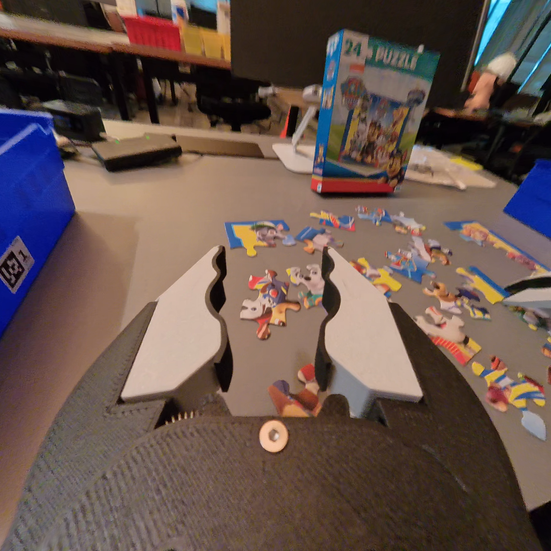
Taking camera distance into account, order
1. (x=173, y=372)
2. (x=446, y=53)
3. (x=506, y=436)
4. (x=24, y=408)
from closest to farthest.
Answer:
(x=173, y=372) < (x=24, y=408) < (x=506, y=436) < (x=446, y=53)

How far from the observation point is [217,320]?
0.084 meters

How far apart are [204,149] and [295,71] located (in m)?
0.235

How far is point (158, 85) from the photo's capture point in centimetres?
323.4

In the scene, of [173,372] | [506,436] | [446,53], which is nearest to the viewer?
[173,372]

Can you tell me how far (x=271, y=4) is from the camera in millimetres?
349

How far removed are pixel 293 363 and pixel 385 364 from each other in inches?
5.63

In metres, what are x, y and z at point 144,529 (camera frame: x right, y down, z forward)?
(-0.021, 0.041, 0.040)

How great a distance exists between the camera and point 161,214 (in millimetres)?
325

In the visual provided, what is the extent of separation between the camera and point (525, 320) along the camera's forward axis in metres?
0.280

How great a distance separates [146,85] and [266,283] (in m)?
1.887

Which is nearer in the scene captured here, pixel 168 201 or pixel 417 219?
pixel 168 201

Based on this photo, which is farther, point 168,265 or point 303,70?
point 303,70

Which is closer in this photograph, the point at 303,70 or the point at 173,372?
the point at 173,372

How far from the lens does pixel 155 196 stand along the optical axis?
0.355 meters

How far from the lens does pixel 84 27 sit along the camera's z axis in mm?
1616

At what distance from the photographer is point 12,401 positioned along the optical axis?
6.19 inches

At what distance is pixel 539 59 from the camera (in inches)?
177.23

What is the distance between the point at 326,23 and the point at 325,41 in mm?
22

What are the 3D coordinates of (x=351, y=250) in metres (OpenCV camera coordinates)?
(0.104, -0.036, 0.330)

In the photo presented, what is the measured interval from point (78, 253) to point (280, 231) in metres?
0.234

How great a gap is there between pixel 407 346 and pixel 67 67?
6.749ft

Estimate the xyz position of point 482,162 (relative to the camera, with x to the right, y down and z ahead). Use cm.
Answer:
(175.1, -96.2, 200.7)
